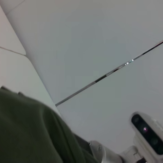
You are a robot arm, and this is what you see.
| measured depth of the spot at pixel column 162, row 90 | 25.2 inches. |
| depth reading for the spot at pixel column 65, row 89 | 27.5 inches. |
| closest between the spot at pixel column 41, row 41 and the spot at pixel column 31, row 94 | The spot at pixel column 31, row 94. |
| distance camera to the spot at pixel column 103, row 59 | 26.6 inches. |
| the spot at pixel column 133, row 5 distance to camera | 25.9 inches. |
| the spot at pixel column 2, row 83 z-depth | 18.1 inches. |
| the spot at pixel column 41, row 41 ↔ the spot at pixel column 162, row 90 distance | 16.7 inches. |
